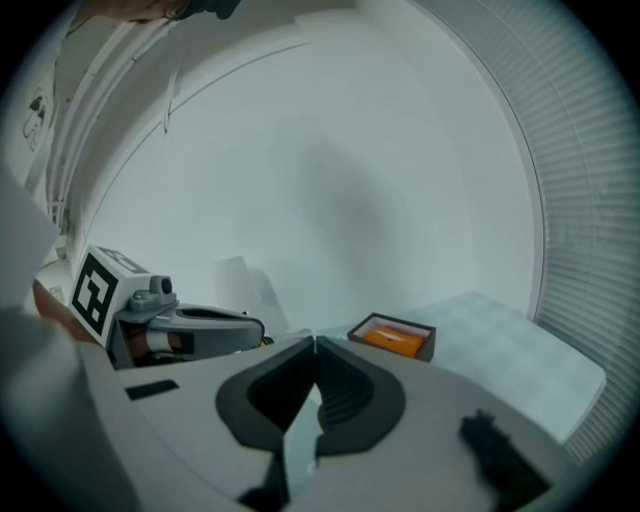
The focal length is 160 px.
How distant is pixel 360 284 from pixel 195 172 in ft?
2.855

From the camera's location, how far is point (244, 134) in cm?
51.8

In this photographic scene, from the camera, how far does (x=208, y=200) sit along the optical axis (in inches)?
22.58

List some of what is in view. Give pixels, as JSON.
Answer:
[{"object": "sheet", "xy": [301, 434]}]

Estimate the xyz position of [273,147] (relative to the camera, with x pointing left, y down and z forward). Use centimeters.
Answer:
(17.5, -41.5, 51.9)

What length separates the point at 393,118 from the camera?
1.515ft

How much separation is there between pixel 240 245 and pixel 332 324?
487mm

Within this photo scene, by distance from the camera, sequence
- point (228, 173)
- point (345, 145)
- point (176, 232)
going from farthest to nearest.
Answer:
1. point (176, 232)
2. point (228, 173)
3. point (345, 145)

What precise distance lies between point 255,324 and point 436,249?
638 mm

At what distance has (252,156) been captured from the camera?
1.740 feet

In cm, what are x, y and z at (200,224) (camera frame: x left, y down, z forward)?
(53.5, -14.1, 59.2)

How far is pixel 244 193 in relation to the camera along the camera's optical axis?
1.820ft

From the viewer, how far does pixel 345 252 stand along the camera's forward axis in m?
0.552

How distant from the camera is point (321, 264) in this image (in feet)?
1.856

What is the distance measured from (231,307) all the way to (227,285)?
0.265 feet

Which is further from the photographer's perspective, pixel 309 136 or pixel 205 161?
pixel 205 161

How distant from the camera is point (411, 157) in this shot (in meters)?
0.480

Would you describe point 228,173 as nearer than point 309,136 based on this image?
No
